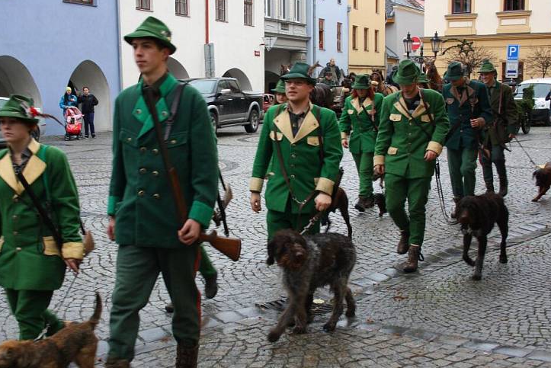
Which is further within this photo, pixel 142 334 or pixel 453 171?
pixel 453 171

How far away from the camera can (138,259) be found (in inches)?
154

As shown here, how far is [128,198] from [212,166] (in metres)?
0.48

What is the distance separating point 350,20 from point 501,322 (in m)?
51.1

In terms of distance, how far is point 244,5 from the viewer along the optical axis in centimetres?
3750

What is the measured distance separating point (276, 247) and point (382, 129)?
279cm

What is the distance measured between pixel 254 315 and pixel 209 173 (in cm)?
211

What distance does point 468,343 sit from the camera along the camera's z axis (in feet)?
16.6

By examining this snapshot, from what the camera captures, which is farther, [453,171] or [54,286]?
[453,171]

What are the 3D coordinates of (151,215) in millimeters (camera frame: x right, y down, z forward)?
(-637, 160, 3879)

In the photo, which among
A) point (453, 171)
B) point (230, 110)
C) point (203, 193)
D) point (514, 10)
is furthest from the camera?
point (514, 10)

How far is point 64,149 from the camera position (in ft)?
65.7

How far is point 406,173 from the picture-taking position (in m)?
7.09

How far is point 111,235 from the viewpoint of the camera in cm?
413

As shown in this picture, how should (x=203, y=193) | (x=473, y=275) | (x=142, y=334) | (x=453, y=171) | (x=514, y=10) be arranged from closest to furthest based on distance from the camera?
1. (x=203, y=193)
2. (x=142, y=334)
3. (x=473, y=275)
4. (x=453, y=171)
5. (x=514, y=10)

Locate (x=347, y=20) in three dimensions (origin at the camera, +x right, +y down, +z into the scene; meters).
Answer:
(5.15, -11.65, 53.93)

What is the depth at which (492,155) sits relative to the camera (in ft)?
36.5

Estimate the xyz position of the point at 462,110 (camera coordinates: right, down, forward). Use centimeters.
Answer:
(229, -91, 934)

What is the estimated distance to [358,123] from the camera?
33.8ft

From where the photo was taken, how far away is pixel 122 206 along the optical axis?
3980 millimetres

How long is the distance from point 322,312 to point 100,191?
22.3 ft

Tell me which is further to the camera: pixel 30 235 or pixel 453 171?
pixel 453 171

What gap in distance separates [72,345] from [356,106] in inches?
274
